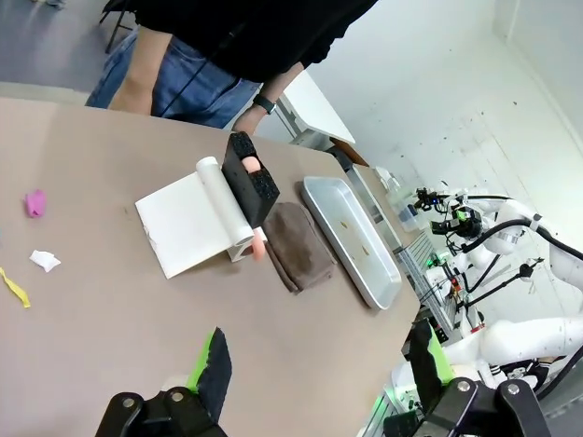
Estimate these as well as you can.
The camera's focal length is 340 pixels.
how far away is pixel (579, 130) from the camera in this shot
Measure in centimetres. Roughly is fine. 255 cm.
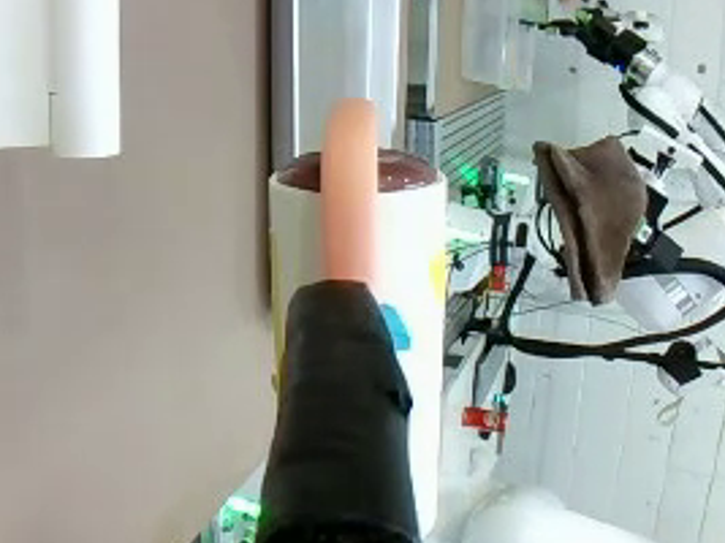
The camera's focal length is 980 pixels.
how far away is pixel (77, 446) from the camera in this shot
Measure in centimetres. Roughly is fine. 53 cm.
